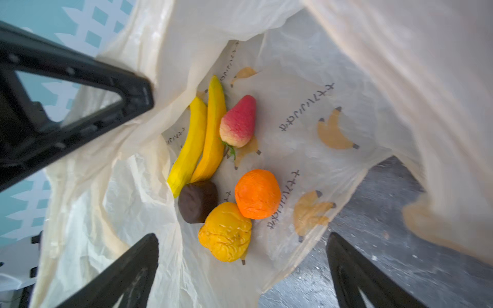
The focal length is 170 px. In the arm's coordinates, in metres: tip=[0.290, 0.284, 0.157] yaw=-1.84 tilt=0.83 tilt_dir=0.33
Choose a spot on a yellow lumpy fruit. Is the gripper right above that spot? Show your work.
Yellow lumpy fruit: at (225, 232)
Going straight down, the gripper lands at: (302, 213)
Gap right in the picture ≈ -0.080 m
Gap up in the picture ≈ -0.020 m
Picture right, in the arm's axes = (cos(yaw), sin(yaw)) = (cos(-1.84), sin(-1.84)) = (-0.266, -0.964)
Picture up, in the arm's axes = (-sin(yaw), cos(yaw)) = (0.964, -0.266)
Move = gap right × picture right + gap up × picture up = -0.080 × (-0.266, -0.964) + (-0.020) × (0.964, -0.266) = (0.002, 0.082) m
Target = tip + move = (0.290, 0.284) + (0.002, 0.082) = (0.292, 0.366) m
Length of the move = √(0.002² + 0.082²) = 0.082 m
Lined up (within 0.02 m)? 0.082 ≥ 0.02, so no
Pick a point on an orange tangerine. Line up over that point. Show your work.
Orange tangerine: at (257, 193)
Going straight down, the gripper lands at: (302, 213)
Gap right in the picture ≈ -0.044 m
Gap up in the picture ≈ 0.022 m
Picture right, in the arm's axes = (cos(yaw), sin(yaw)) = (cos(-1.84), sin(-1.84)) = (-0.266, -0.964)
Picture up, in the arm's axes = (-sin(yaw), cos(yaw)) = (0.964, -0.266)
Move = gap right × picture right + gap up × picture up = -0.044 × (-0.266, -0.964) + 0.022 × (0.964, -0.266) = (0.033, 0.037) m
Target = tip + move = (0.290, 0.284) + (0.033, 0.037) = (0.323, 0.321) m
Length of the move = √(0.033² + 0.037²) = 0.050 m
Lined up already (within 0.02 m)? 0.050 ≥ 0.02, so no
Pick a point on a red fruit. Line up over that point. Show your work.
Red fruit: at (238, 123)
Going straight down, the gripper lands at: (302, 213)
Gap right in the picture ≈ -0.066 m
Gap up in the picture ≈ 0.107 m
Picture right, in the arm's axes = (cos(yaw), sin(yaw)) = (cos(-1.84), sin(-1.84)) = (-0.266, -0.964)
Picture up, in the arm's axes = (-sin(yaw), cos(yaw)) = (0.964, -0.266)
Move = gap right × picture right + gap up × picture up = -0.066 × (-0.266, -0.964) + 0.107 × (0.964, -0.266) = (0.121, 0.035) m
Target = tip + move = (0.290, 0.284) + (0.121, 0.035) = (0.411, 0.319) m
Length of the move = √(0.121² + 0.035²) = 0.126 m
Lined up already (within 0.02 m)? 0.126 ≥ 0.02, so no
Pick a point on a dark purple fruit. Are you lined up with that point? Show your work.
Dark purple fruit: at (197, 201)
Going straight down, the gripper lands at: (302, 213)
Gap right in the picture ≈ -0.136 m
Gap up in the picture ≈ 0.009 m
Picture right, in the arm's axes = (cos(yaw), sin(yaw)) = (cos(-1.84), sin(-1.84)) = (-0.266, -0.964)
Picture up, in the arm's axes = (-sin(yaw), cos(yaw)) = (0.964, -0.266)
Move = gap right × picture right + gap up × picture up = -0.136 × (-0.266, -0.964) + 0.009 × (0.964, -0.266) = (0.045, 0.129) m
Target = tip + move = (0.290, 0.284) + (0.045, 0.129) = (0.335, 0.413) m
Length of the move = √(0.045² + 0.129²) = 0.137 m
Lined up (within 0.02 m)? 0.137 ≥ 0.02, so no
